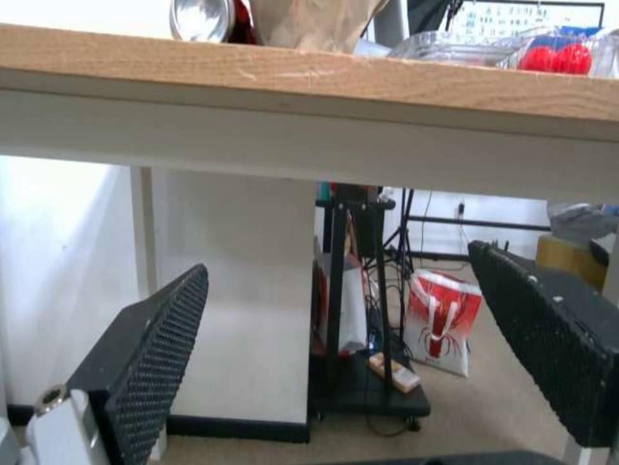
Operator: Distance from camera: which is greater, the surface at [333, 50] or the small red-and-white bag @ [442, 329]? Tell me briefly.
Robot: The small red-and-white bag @ [442, 329] is further away.
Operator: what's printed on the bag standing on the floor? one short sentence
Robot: It has a red picture that looks like a lobster or crayfish on it.
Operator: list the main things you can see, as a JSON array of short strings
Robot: ["wooden-edged table", "brown paper bag", "clear plastic containers", "red objects", "black wheeled stand", "printed bag", "white panels", "cables", "black gripper fingers"]
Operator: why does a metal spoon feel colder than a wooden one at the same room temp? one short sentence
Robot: Metal conducts heat away from your hand faster than wood does.
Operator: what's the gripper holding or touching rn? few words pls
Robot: nothing, the jaws are open and empty
